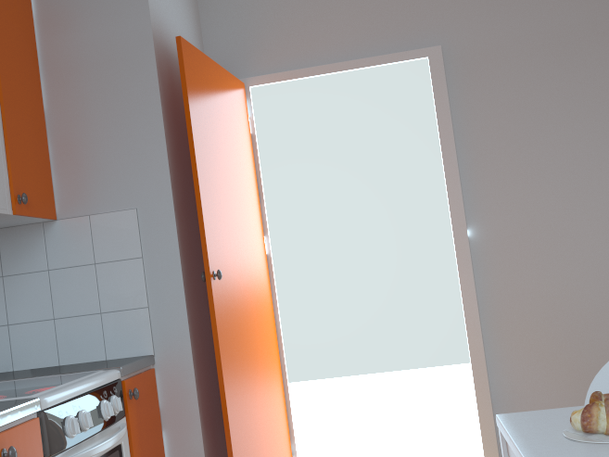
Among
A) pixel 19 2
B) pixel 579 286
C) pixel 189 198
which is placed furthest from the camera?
pixel 579 286

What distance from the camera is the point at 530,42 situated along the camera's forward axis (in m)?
3.82

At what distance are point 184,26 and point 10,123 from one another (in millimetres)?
1115

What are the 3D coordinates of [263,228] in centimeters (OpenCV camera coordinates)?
(-19, 0, 389)

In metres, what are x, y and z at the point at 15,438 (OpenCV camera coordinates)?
(-0.68, 0.49, 1.89)

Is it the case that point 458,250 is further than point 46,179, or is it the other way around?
point 458,250

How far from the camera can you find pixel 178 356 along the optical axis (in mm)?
3014

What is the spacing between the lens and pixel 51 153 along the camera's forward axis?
310cm

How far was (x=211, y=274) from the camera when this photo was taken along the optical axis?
3.01m

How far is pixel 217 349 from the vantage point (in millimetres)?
2983

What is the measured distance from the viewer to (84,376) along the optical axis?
246cm

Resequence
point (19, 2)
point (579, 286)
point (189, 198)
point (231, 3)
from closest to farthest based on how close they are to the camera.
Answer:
point (19, 2) < point (189, 198) < point (579, 286) < point (231, 3)

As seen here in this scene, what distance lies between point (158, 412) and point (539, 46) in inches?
92.8

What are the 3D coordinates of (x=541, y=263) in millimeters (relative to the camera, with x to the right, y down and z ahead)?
(1074, 160, 3773)

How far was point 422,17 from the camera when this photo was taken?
3.88 m

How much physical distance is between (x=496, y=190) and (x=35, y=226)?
2041 millimetres

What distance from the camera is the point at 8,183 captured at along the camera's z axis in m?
2.75

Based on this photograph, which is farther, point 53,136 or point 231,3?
point 231,3

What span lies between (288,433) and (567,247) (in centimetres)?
153

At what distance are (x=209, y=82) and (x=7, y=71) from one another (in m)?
0.82

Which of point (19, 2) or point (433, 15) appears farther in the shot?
point (433, 15)

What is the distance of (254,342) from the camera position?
11.3ft

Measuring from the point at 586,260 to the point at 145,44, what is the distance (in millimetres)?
2152
